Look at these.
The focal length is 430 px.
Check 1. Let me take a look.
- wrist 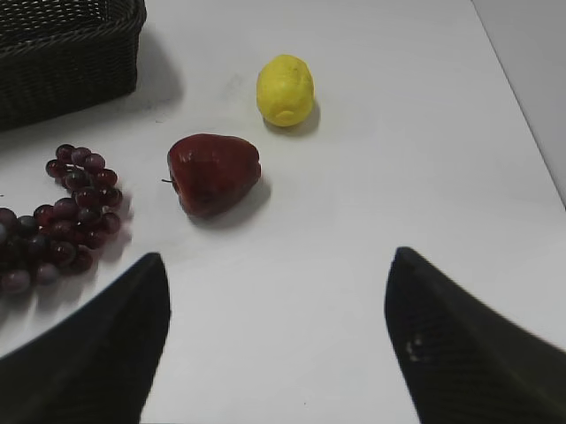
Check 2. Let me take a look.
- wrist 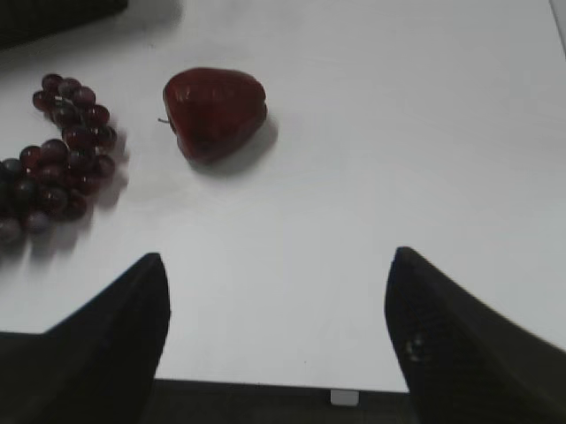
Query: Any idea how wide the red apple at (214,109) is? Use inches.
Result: 3.1 inches
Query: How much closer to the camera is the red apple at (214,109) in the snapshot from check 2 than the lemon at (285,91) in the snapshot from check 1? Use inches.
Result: 4.2 inches
